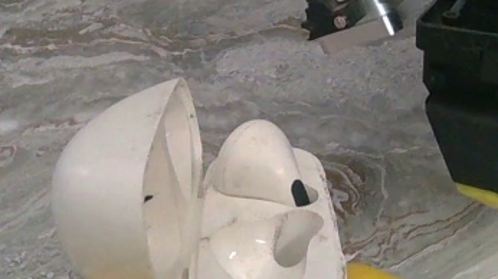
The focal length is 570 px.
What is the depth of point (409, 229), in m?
0.254
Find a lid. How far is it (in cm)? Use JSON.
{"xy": [125, 202], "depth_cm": 6.3}
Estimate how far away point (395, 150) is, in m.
0.287
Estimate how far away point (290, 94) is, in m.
0.323
